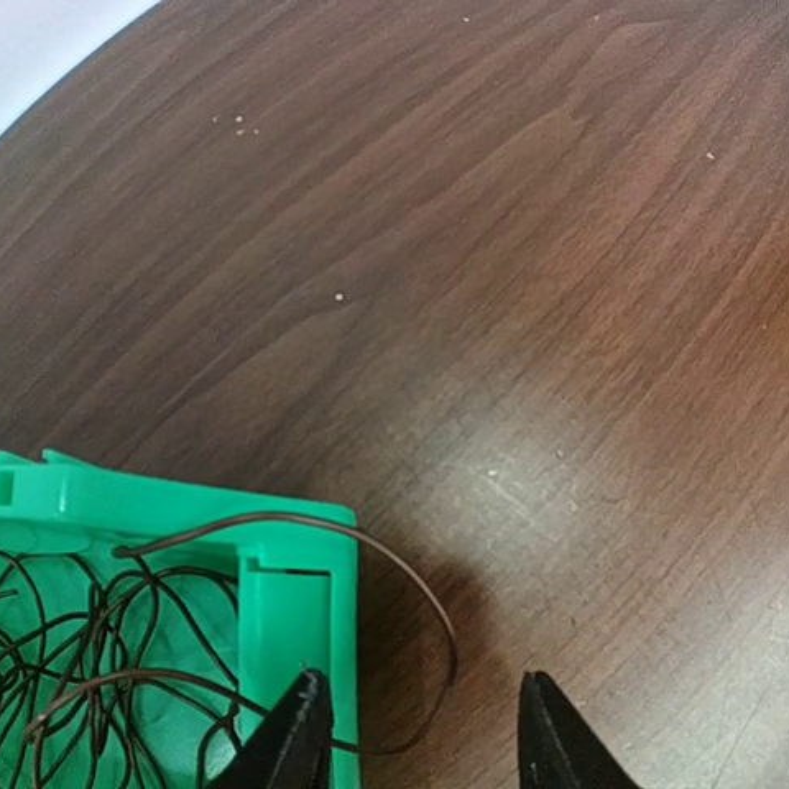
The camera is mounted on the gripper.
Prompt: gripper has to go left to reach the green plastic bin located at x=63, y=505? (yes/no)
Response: yes

